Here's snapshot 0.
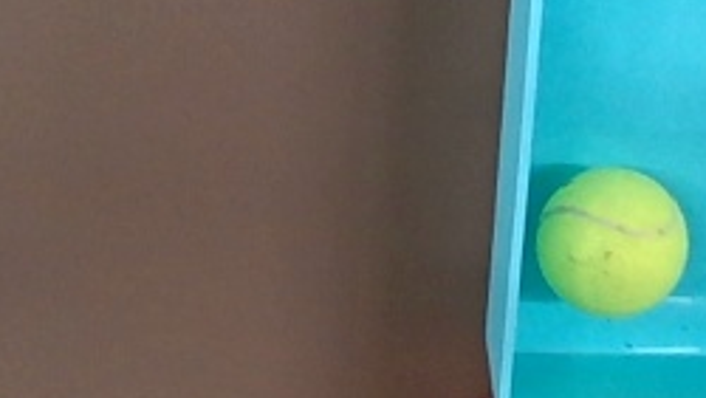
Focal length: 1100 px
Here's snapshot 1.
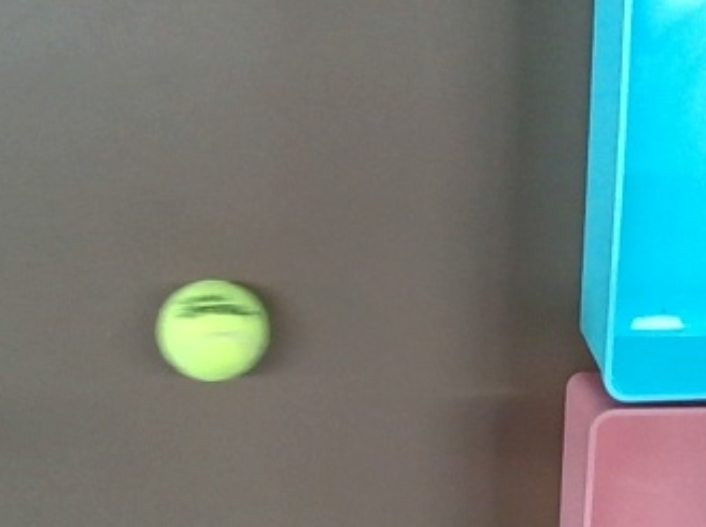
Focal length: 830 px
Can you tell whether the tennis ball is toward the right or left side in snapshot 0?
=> Right
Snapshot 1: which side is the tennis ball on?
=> Left
